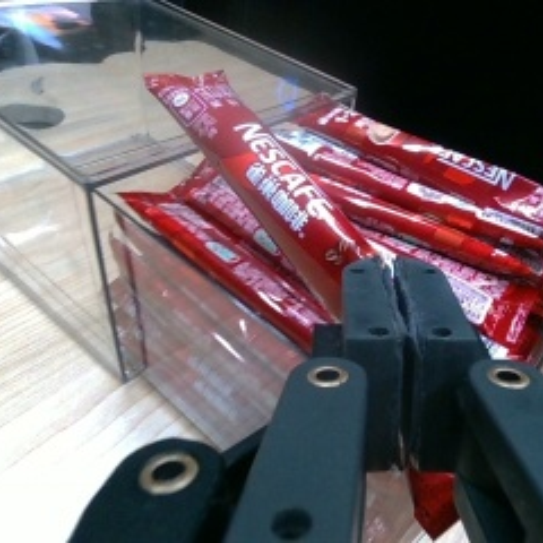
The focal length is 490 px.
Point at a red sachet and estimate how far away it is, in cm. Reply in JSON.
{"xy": [317, 238], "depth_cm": 13.3}
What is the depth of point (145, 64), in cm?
35.2
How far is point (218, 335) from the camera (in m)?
0.170
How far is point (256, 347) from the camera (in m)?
0.160
